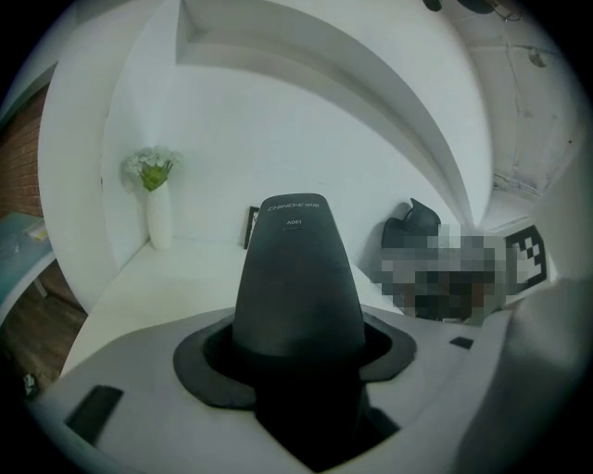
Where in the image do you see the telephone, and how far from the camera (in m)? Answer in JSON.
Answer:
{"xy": [296, 278], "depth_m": 0.076}

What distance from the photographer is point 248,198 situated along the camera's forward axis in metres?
0.429

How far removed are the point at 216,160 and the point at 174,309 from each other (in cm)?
39.6

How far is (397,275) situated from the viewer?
749 millimetres

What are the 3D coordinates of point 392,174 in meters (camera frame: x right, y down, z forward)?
(0.459, -0.298, 0.567)

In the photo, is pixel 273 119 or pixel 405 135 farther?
pixel 405 135

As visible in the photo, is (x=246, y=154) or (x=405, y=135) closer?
(x=246, y=154)

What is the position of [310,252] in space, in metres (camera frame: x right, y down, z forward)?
(0.008, 0.010, 0.086)

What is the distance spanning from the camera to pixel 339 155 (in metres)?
0.458

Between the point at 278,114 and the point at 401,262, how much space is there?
95.0cm

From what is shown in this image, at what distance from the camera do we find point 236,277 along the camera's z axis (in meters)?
0.353

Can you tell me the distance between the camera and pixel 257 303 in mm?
69

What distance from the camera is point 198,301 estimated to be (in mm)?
249

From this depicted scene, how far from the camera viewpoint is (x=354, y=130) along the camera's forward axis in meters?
0.427

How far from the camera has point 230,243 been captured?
1.541 feet

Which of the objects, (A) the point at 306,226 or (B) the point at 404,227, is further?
(B) the point at 404,227

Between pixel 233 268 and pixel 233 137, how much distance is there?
0.382 m

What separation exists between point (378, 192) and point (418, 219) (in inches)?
12.68
